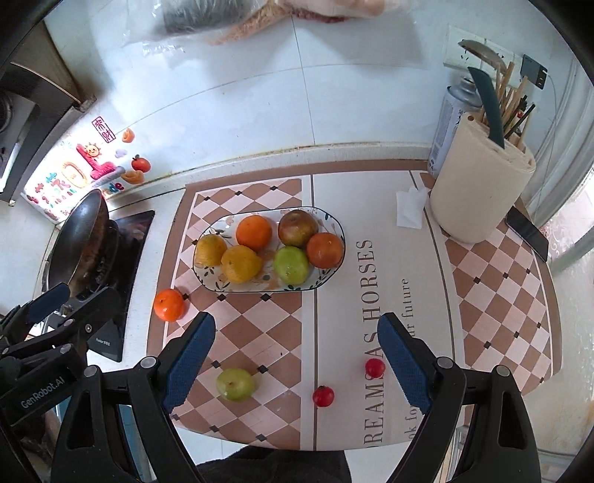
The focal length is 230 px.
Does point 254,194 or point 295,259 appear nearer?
point 295,259

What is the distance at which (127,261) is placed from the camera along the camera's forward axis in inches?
18.53

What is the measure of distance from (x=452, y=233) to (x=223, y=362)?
1.528 feet

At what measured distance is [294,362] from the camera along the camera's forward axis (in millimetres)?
322

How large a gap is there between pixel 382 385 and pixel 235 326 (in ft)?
0.834

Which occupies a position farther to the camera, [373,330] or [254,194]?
[254,194]

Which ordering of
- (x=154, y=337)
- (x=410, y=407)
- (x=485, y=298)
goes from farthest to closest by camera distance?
(x=154, y=337) > (x=485, y=298) > (x=410, y=407)

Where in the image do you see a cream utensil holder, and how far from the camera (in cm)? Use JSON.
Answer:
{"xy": [481, 193], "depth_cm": 25.8}

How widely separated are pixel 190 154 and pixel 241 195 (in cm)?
16.8

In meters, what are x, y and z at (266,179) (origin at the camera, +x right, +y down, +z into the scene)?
(-0.067, -0.166, 0.502)

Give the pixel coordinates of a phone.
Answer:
(527,232)

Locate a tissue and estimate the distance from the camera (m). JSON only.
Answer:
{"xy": [408, 208], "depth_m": 0.382}

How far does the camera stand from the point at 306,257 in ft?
1.136

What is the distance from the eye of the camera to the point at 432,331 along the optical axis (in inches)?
11.91

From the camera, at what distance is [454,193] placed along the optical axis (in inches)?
12.13

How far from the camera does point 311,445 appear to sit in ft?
0.836

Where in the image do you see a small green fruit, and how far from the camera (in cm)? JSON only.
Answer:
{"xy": [236, 383], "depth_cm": 27.0}

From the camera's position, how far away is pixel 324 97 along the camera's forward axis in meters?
0.356

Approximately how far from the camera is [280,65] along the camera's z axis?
29.6cm

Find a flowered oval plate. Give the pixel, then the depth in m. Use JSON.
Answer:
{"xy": [208, 281], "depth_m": 0.385}

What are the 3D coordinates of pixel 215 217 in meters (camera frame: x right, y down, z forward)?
(-0.174, -0.077, 0.478)

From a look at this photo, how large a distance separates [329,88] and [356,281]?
0.348 metres

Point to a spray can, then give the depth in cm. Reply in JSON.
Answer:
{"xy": [447, 123], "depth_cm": 30.5}
